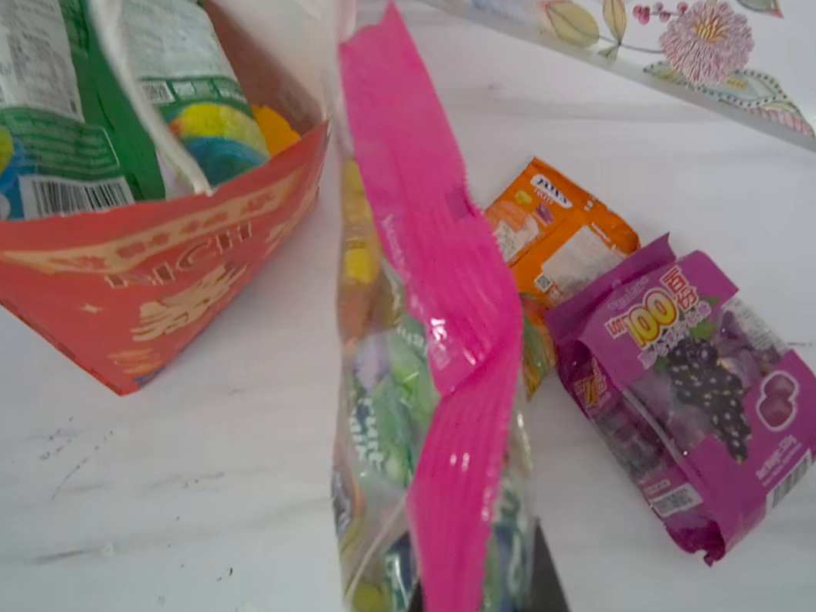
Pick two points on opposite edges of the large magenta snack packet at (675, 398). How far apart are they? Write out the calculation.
Real size ≈ 14.0 cm
Opposite edges: (614, 454), (761, 321)
Size in pixels = √((761 - 614)² + (454 - 321)²) = 198 px
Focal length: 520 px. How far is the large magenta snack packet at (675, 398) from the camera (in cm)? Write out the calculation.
Distance = focal length × real size / size in pixels = 520 × 14.0 / 198 = 36.8 cm
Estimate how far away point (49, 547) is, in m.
0.320
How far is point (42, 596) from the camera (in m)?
0.308
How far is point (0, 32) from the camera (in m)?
0.191
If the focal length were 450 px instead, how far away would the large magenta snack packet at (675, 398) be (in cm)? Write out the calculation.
Distance = focal length × real size / size in pixels = 450 × 14.0 / 198 = 31.8 cm
